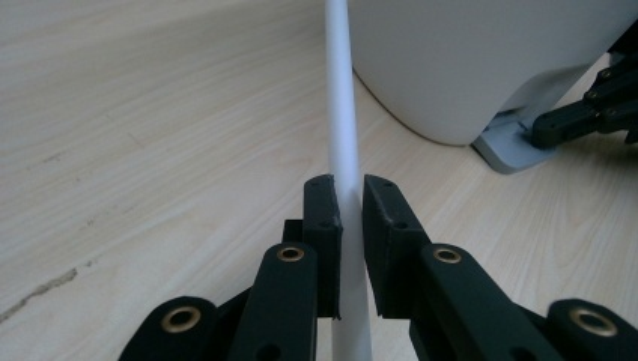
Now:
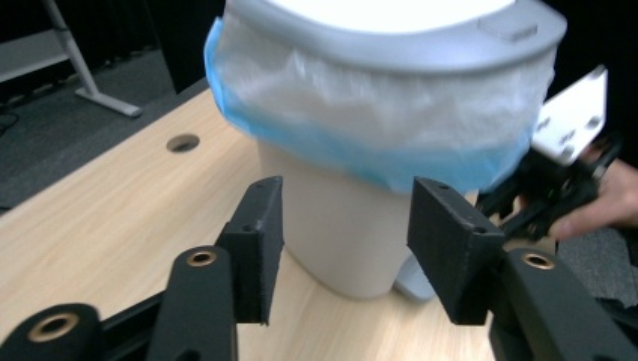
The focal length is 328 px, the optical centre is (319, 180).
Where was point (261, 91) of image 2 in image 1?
out of view
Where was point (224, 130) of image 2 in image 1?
out of view
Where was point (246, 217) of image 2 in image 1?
on the gripper
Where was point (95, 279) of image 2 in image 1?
[142, 44]
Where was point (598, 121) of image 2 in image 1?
out of view
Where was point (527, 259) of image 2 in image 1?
on the gripper
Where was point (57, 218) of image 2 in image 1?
out of view
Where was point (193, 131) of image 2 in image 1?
out of view
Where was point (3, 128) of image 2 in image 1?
out of view
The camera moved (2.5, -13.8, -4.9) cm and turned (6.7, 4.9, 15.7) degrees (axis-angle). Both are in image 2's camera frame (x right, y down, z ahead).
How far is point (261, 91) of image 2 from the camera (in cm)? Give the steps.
Match in image 1: out of view, so can't triangulate
Depth: about 19.0 cm
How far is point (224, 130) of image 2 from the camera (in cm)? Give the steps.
Match in image 1: out of view, so can't triangulate
Depth: about 52.6 cm
